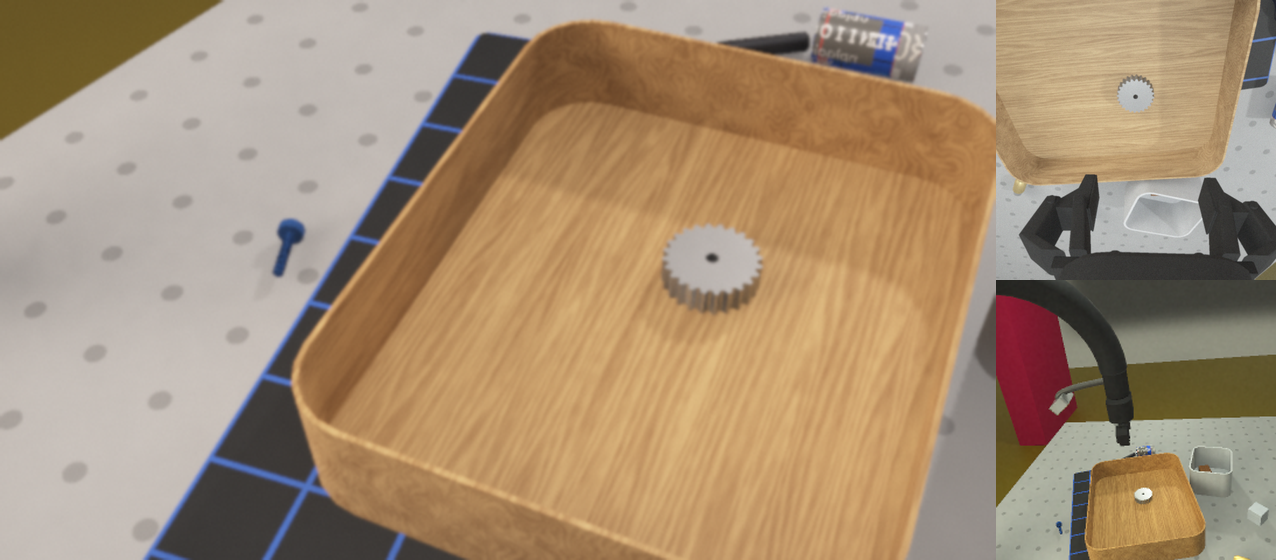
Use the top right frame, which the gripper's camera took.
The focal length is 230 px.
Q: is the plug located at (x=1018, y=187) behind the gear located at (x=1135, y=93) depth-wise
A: Yep
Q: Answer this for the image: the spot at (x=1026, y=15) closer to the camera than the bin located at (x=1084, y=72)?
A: Yep
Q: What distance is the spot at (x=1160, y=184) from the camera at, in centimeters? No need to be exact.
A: 35 centimeters
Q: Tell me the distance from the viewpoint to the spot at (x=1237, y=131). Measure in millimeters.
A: 362 millimeters
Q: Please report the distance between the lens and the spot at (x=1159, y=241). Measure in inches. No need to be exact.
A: 23 inches
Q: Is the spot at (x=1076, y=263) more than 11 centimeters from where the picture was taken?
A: Nope
